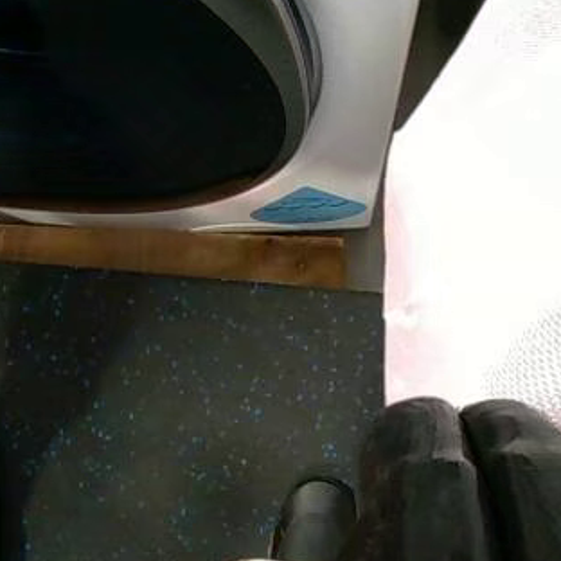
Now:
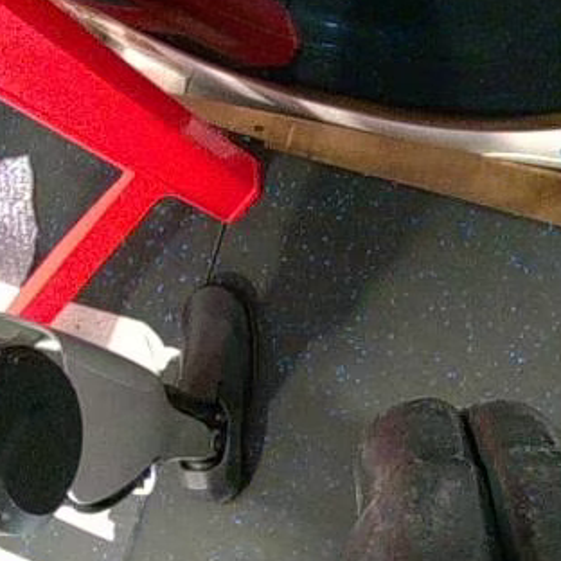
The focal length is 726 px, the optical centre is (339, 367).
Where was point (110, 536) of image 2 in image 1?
out of view
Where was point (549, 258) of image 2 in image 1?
[261, 313]
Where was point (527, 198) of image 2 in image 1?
[237, 263]
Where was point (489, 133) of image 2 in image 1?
[180, 211]
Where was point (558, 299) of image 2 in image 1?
[278, 349]
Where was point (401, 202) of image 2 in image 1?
[115, 287]
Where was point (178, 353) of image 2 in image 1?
out of view
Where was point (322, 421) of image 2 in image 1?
[81, 515]
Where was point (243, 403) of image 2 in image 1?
out of view
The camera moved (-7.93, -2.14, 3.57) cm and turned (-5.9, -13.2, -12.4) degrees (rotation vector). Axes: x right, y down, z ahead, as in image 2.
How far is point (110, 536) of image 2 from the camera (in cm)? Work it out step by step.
In image 1: out of view, so can't triangulate
Depth: about 72.1 cm
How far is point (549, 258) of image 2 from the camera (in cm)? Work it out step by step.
In image 1: (261, 313)
Lens distortion: small
With the camera's turn undone = (261, 313) rotated by (5.9, 13.2, 12.4) degrees = (450, 239)
Disparity in x = 450 - 549 = -99 px
Pixels from centre = 450 - 339 = 111 px
Depth = (focal length * move right - pixels from centre * move ahead) / disparity = (726 * (-7.93) - 111 * 3.57) / (-99) = (-5757.18 - 396.27) / (-99) = -6153.45 / (-99) = 62.2 cm
